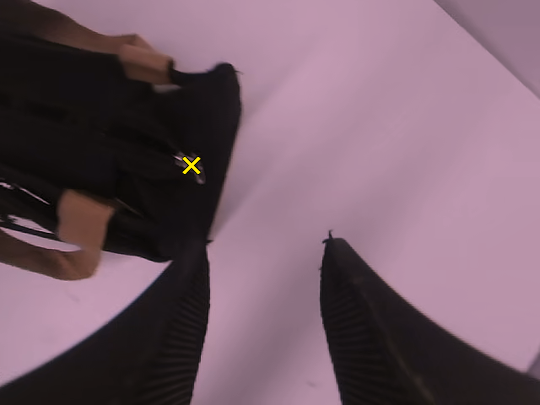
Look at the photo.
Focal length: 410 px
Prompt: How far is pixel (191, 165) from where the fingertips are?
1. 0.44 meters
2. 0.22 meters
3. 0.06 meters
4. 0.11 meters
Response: 2

